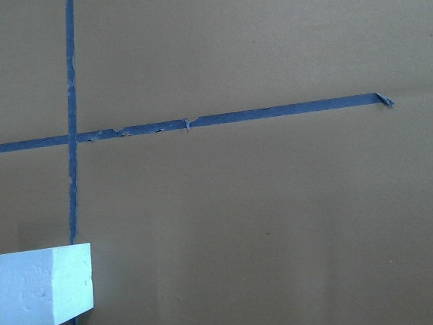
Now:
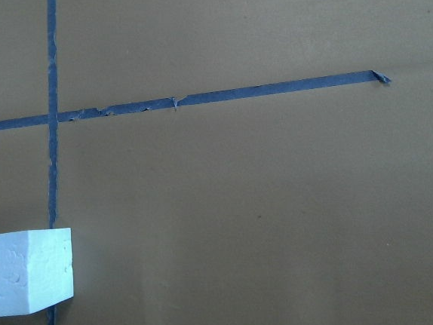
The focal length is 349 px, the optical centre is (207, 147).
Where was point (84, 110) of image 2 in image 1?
[101, 131]
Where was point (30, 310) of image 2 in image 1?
[55, 322]
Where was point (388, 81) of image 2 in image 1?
[391, 103]
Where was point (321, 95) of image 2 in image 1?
[327, 117]
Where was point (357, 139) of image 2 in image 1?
[361, 159]
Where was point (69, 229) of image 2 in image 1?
[88, 244]
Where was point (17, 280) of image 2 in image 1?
[43, 295]
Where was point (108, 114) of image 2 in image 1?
[124, 134]
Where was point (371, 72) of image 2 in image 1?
[375, 94]
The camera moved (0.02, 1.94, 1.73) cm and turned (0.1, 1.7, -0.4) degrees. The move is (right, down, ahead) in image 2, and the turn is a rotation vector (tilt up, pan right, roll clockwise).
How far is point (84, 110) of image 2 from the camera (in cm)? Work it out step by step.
Match in image 1: (101, 131)
Lens distortion: small
Corrected for the turn = (101, 131) rotated by (-0.1, -1.7, 0.4) degrees = (90, 131)
Shift in y = 131 - 110 = 21 px
Pixels from centre = 131 - 147 = -16 px
Depth = (focal length * move down - pixels from centre * move ahead) / shift = (349 * 1.94 - (-16) * 1.73) / 21 = (677.06 - (-27.68)) / 21 = 704.74 / 21 = 33.6 cm
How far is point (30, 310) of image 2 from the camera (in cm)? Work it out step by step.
Match in image 1: (55, 322)
Lens distortion: small
Corrected for the turn = (55, 322) rotated by (-0.1, -1.7, 0.4) degrees = (41, 324)
Shift in y = 324 - 310 = 14 px
Pixels from centre = 324 - 147 = 177 px
Depth = (focal length * move down - pixels from centre * move ahead) / shift = (349 * 1.94 - 177 * 1.73) / 14 = (677.06 - 306.21) / 14 = 370.85 / 14 = 26.5 cm
